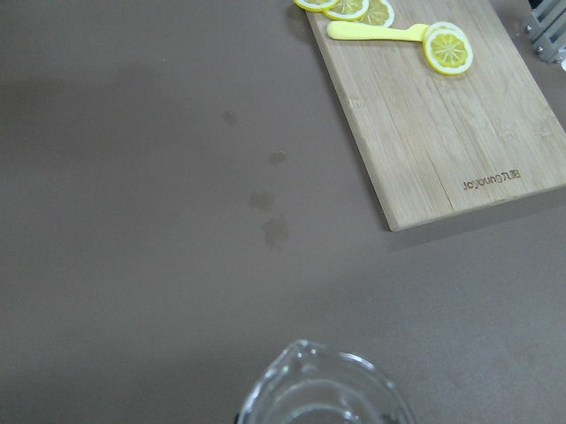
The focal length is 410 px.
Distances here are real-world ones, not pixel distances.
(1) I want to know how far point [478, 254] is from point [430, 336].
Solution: 10.1 cm
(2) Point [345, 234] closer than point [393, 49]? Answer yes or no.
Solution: Yes.
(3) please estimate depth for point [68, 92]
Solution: 41.9 cm or so.
